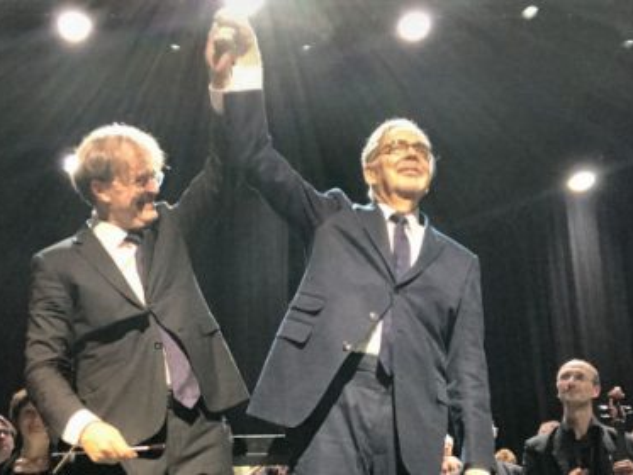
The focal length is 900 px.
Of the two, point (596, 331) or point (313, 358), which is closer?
point (313, 358)

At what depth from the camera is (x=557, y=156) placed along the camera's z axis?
28.9ft

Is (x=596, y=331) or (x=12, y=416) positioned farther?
(x=596, y=331)

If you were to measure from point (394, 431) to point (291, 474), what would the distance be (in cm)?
32

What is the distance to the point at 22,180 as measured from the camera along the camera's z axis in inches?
326

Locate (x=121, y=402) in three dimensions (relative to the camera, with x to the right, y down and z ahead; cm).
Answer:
(-51, 44, 234)

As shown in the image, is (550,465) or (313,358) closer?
(313,358)

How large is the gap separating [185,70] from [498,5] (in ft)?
8.41

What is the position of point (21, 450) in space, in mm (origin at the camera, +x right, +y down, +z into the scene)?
(-1560, 1126, 4658)

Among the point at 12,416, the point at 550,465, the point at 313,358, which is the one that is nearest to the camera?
the point at 313,358

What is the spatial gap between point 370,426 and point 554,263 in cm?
713

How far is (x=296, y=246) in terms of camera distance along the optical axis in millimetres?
8213

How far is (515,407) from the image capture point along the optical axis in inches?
363

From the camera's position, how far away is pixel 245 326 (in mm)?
7817

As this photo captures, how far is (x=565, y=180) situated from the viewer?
9.01 meters

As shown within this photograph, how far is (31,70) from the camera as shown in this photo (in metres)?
7.20

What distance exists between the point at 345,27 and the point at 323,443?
205 inches

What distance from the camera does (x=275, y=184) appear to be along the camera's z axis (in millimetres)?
2638

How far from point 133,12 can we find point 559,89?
3670 mm

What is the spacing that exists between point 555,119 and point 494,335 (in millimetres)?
2319

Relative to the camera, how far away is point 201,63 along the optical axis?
24.4 feet

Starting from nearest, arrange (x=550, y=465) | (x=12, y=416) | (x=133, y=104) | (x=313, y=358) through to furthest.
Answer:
1. (x=313, y=358)
2. (x=12, y=416)
3. (x=550, y=465)
4. (x=133, y=104)

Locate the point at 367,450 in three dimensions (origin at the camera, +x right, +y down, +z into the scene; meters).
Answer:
(0.13, 0.56, 2.38)
